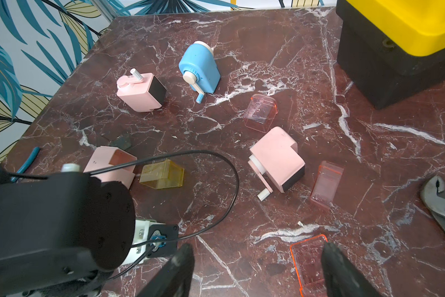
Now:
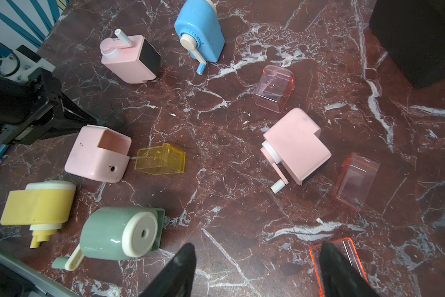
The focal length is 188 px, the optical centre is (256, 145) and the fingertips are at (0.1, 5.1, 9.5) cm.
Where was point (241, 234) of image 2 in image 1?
[231, 238]
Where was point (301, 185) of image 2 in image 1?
[284, 193]
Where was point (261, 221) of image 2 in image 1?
[249, 227]
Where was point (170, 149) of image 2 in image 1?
[171, 164]
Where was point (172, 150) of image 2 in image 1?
[172, 166]
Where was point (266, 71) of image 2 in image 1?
[254, 99]
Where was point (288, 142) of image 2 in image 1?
[270, 155]
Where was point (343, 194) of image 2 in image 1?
[319, 199]
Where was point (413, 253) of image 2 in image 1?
[382, 249]
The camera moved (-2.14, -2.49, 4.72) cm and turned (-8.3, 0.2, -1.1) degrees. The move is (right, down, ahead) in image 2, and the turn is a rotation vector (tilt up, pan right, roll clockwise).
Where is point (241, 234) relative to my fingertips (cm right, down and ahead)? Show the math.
In image 1: (231, 238)
Lens distortion: small
With the camera's turn undone = (231, 238) rotated by (8.3, -0.2, 1.1) degrees = (230, 206)
Disparity in y = 206 - 234 = -28 px
Pixels from centre = 206 - 145 = 61 px
Depth = (focal length * move down - pixels from centre * move ahead) / disparity = (188 * (-2.49) - 61 * 4.72) / (-28) = (-468.12 - 287.92) / (-28) = -756.04 / (-28) = 27.0 cm
Right of the camera ≈ -2.1 cm
Down from the camera ≈ 11.9 cm
Offset = (right, down, depth) - fingertips = (-2.1, 11.9, 27.0) - (0.1, 5.1, 9.5) = (-2.2, 6.8, 17.5) cm
Between the fingers? no
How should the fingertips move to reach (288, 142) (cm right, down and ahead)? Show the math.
In image 1: (270, 155)
Lens distortion: small
With the camera's turn undone = (270, 155) rotated by (8.3, -0.2, 1.1) degrees = (269, 128)
Disparity in x = 269 - 288 = -19 px
Pixels from centre = 269 - 256 = 13 px
Depth = (focal length * move right - pixels from centre * move ahead) / disparity = (188 * (-2.14) - 13 * 4.72) / (-19) = (-402.32 - 61.36) / (-19) = -463.68 / (-19) = 24.4 cm
Right of the camera = (x - centre x) * depth / focal length = (288 - 256) * 24.4 / 188 = 4.2 cm
Down from the camera = (y - centre y) * depth / focal length = (142 - 145) * 24.4 / 188 = -0.4 cm
Offset = (right, down, depth) - fingertips = (4.2, -0.4, 24.4) - (0.1, 5.1, 9.5) = (4.1, -5.5, 14.9) cm
Between the fingers? no
